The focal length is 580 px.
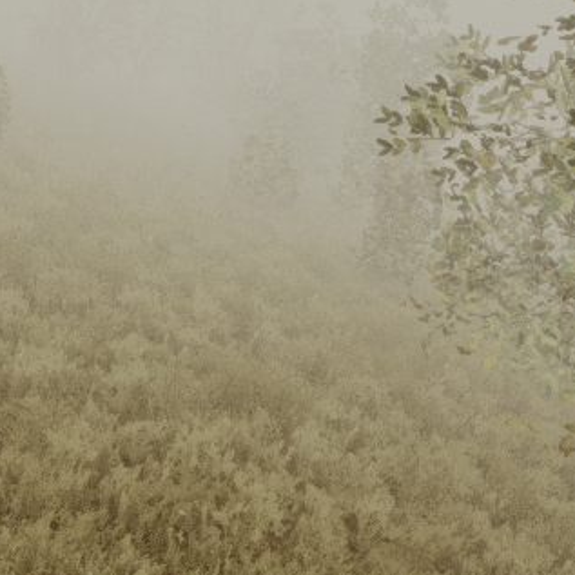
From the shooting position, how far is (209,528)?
459 cm

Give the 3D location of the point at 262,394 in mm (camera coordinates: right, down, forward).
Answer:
(-325, 1261, 7031)

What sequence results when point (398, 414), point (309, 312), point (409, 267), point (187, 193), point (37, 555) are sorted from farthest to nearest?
point (187, 193) → point (409, 267) → point (309, 312) → point (398, 414) → point (37, 555)

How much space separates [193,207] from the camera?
13593 millimetres

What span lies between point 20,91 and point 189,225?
57.7 feet

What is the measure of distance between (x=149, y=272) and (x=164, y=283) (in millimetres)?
315

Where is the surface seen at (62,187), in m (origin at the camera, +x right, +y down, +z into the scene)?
(-4.63, -2.06, 11.52)

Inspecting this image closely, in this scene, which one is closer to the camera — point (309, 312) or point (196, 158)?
point (309, 312)

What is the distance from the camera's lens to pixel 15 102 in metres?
20.9

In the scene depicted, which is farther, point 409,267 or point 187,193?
point 187,193

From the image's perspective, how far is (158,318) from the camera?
7.36 m

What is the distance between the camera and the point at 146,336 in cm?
762

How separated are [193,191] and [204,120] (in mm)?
27258

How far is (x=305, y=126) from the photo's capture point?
25592mm

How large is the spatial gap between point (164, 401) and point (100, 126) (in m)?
18.8

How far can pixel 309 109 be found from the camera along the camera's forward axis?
26052mm

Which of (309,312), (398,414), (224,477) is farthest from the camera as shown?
(309,312)

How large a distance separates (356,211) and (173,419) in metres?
17.2

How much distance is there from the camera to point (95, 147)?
17.1 m

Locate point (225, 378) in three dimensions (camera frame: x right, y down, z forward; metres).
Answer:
(-0.70, 0.99, 6.48)

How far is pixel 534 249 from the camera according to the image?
24.1ft

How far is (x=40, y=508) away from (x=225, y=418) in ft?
6.30

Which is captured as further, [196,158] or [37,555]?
[196,158]
